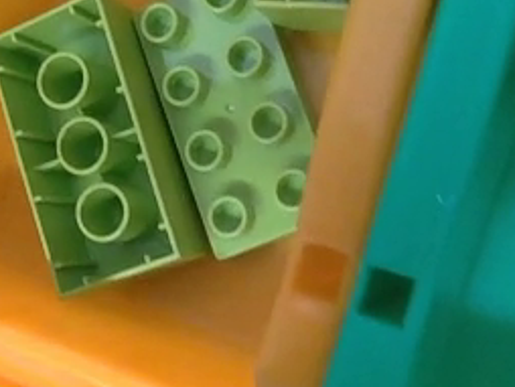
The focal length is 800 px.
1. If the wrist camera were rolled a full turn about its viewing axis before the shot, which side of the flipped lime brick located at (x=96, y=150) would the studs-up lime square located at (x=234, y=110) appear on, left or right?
Right
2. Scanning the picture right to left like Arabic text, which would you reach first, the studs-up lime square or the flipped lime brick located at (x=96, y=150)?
The studs-up lime square
